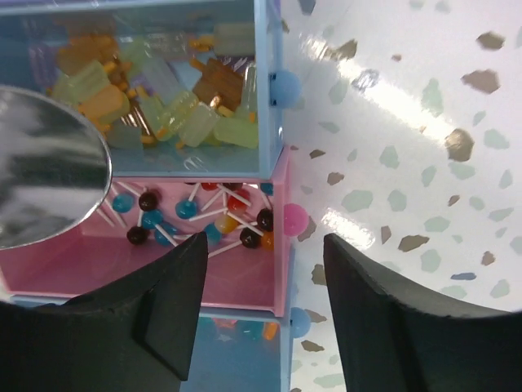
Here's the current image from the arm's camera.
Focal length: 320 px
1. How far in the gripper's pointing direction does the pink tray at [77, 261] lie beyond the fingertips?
I'd say 26 millimetres.
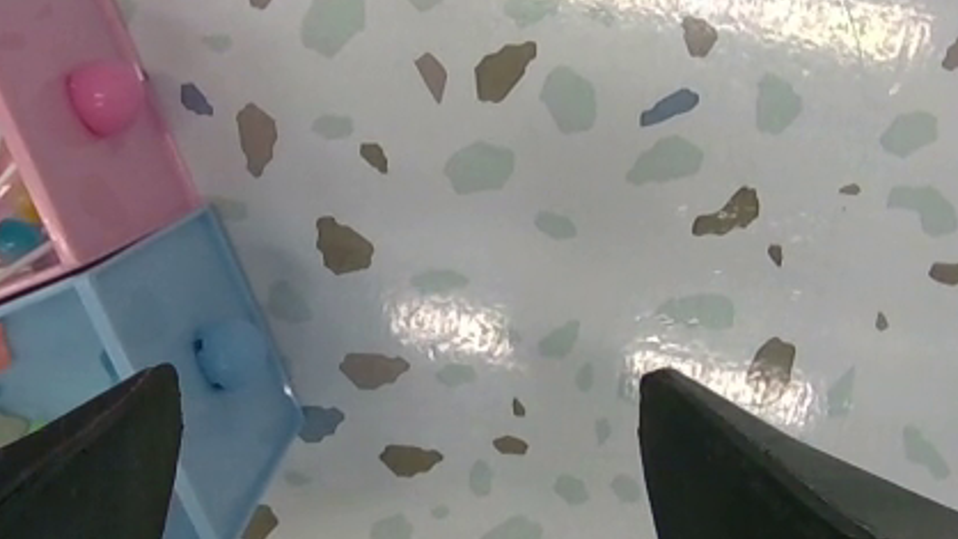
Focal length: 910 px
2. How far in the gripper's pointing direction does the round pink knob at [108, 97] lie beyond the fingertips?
I'd say 99 millimetres.
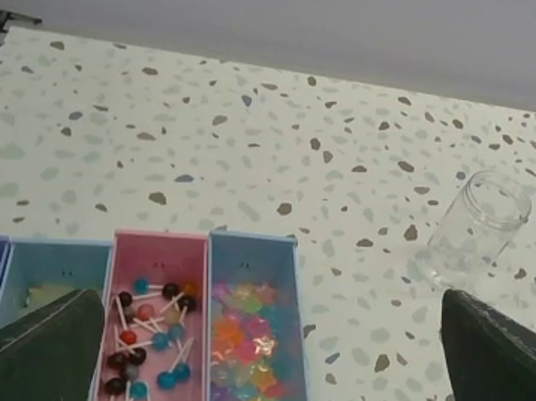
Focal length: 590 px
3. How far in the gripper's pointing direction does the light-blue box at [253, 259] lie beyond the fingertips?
I'd say 225 millimetres.
